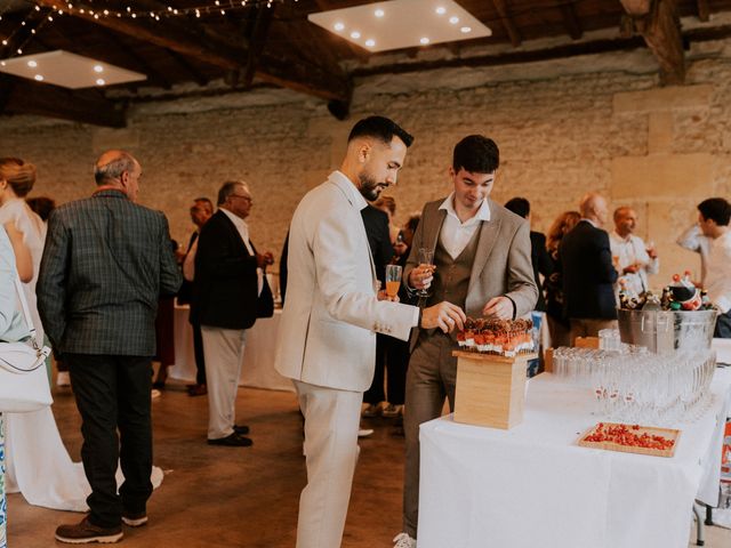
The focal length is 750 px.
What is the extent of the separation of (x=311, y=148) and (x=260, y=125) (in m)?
1.00

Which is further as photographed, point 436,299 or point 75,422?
point 75,422

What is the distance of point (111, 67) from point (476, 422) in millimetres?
8022

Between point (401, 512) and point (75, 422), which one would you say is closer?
point (401, 512)

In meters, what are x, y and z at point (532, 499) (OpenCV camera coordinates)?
(0.45, 0.61, 2.01)

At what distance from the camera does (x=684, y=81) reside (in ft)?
27.3

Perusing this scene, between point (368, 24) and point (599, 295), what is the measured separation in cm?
340

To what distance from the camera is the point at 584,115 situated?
8.84 metres

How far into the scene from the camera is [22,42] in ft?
31.7

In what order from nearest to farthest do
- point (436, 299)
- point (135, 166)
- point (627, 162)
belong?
1. point (436, 299)
2. point (135, 166)
3. point (627, 162)

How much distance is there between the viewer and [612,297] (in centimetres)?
551

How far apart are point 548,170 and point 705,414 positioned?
22.6 ft

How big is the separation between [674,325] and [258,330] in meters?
4.63

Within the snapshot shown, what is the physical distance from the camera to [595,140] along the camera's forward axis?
8.77m

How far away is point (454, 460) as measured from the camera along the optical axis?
2127 mm

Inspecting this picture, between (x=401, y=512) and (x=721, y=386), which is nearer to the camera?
(x=721, y=386)

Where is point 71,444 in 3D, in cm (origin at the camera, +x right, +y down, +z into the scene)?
(-201, 117, 514)

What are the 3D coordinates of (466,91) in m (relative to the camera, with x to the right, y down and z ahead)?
(1.30, -2.34, 9.64)

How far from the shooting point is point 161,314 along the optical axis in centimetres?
714

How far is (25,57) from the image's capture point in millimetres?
8453

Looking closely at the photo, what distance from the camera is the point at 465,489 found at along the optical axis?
2.11 m

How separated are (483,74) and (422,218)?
22.7 ft

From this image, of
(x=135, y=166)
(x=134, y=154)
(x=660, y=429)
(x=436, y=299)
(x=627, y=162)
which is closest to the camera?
(x=660, y=429)
